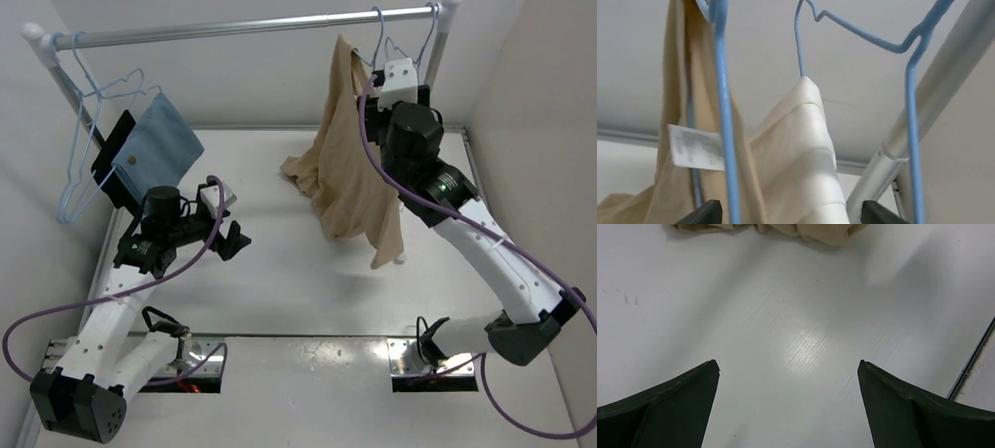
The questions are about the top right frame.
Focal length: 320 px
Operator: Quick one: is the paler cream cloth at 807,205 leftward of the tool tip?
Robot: no
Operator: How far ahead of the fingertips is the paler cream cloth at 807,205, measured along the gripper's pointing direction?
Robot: roughly 45 millimetres
